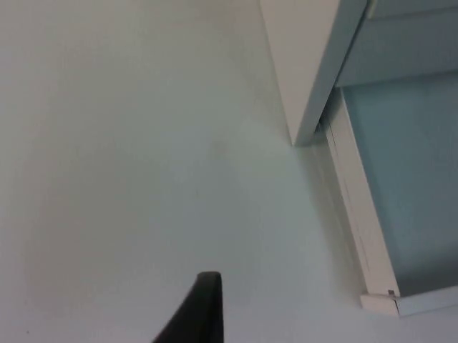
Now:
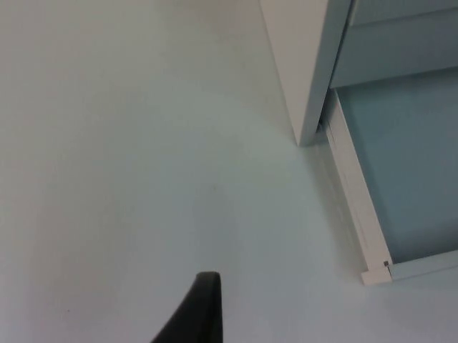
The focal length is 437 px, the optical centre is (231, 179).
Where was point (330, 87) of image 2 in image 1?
[335, 85]
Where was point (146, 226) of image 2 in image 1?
[118, 235]
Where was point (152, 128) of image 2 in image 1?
[128, 121]
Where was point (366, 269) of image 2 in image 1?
[366, 292]
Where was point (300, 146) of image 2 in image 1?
[296, 145]
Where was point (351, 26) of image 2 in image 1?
[369, 18]
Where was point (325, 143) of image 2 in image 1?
[324, 145]
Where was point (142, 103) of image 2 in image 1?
[117, 90]
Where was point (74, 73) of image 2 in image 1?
[38, 52]
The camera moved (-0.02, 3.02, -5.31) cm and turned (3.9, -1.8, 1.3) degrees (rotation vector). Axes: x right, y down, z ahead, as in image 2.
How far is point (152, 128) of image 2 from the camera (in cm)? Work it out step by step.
Same point in image 1: (128, 121)
Lens distortion: small
Corrected for the turn = (128, 121) rotated by (-3.9, 1.8, -1.3) degrees = (142, 153)
Disparity in y = 153 - 128 = 25 px
Pixels from centre = 153 - 179 = -26 px
Depth = (focal length * move down - pixels from centre * move ahead) / disparity = (437 * 3.02 - (-26) * (-5.31)) / 25 = (1319.74 - 138.06) / 25 = 1181.68 / 25 = 47.3 cm
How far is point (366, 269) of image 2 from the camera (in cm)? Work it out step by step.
Same point in image 1: (366, 292)
Lens distortion: small
Corrected for the turn = (366, 292) rotated by (-3.9, 1.8, -1.3) degrees = (387, 322)
Disparity in y = 322 - 269 = 53 px
Pixels from centre = 322 - 179 = 143 px
Depth = (focal length * move down - pixels from centre * move ahead) / disparity = (437 * 3.02 - 143 * (-5.31)) / 53 = (1319.74 - (-759.33)) / 53 = 2079.07 / 53 = 39.2 cm
